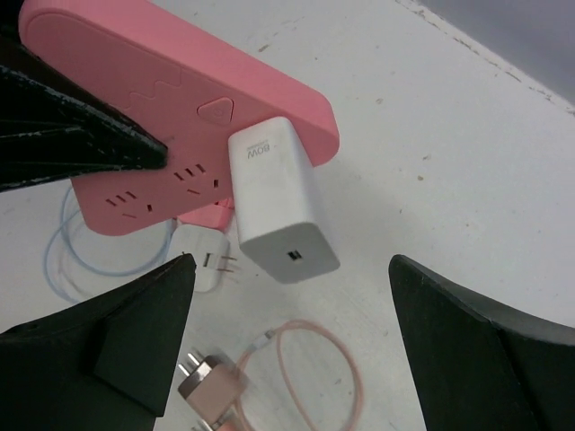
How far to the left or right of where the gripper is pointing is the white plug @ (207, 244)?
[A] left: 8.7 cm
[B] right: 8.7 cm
[A] left: 8.7 cm
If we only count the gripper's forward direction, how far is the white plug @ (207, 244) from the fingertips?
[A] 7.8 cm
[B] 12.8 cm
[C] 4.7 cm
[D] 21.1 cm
[B] 12.8 cm
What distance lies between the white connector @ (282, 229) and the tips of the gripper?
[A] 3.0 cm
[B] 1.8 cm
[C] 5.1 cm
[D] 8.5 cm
[A] 3.0 cm
